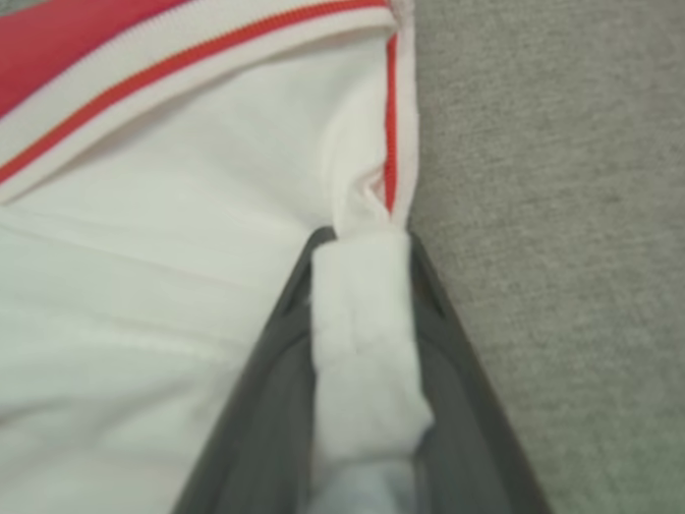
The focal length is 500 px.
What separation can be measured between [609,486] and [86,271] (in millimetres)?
93

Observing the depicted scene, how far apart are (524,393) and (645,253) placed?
0.035 metres

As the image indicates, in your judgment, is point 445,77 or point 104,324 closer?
point 104,324

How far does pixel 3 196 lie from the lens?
0.330 feet

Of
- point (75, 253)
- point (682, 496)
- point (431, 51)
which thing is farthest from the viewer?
point (431, 51)

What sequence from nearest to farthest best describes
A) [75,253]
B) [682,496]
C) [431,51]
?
[682,496] → [75,253] → [431,51]

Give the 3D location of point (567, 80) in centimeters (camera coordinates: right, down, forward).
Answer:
(5.1, -4.0, 10.8)

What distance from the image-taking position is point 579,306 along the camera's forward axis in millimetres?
85

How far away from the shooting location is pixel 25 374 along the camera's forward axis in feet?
0.280

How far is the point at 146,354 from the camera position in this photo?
0.085m

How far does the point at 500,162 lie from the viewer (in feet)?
0.329

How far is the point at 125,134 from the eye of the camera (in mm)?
100

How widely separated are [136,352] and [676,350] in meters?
0.088

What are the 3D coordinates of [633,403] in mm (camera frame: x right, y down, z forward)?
(46, 23, 78)

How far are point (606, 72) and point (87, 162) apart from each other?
11.3 centimetres

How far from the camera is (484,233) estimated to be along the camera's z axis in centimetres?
9.4

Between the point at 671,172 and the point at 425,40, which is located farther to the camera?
the point at 425,40

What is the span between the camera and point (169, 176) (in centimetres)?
9.8

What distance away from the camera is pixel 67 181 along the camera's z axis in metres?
0.100

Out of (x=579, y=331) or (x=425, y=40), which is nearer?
(x=579, y=331)

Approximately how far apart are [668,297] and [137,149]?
10.2 cm

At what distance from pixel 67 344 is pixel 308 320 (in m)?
0.043

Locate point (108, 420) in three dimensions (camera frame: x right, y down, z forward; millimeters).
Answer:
(-37, 26, 84)
